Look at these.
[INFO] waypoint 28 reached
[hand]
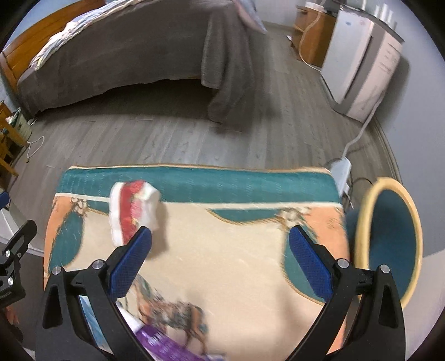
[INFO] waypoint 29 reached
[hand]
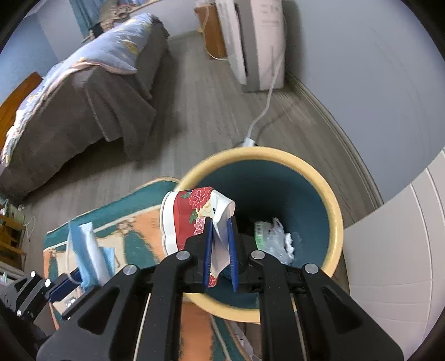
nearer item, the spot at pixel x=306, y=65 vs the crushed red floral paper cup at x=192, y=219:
the crushed red floral paper cup at x=192, y=219
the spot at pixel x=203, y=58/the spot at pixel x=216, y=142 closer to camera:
the spot at pixel x=216, y=142
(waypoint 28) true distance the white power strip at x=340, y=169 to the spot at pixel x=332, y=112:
429 millimetres
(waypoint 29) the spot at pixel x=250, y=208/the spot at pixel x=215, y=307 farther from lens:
the spot at pixel x=250, y=208
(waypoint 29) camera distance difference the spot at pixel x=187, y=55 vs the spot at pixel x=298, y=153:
778 millimetres
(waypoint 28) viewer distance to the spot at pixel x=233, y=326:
151 millimetres
